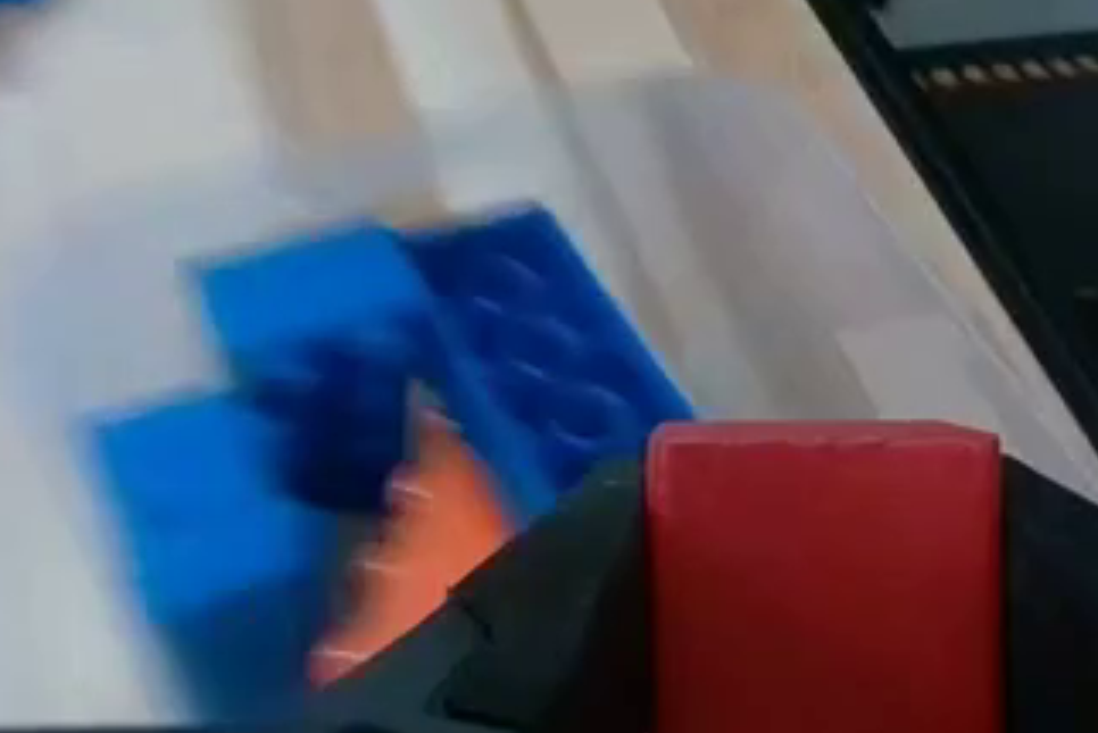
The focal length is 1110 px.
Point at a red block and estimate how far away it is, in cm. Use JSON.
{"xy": [823, 533], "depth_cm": 9.0}
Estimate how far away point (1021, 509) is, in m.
0.092
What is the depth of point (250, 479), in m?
0.154
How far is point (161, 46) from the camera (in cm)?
28.1
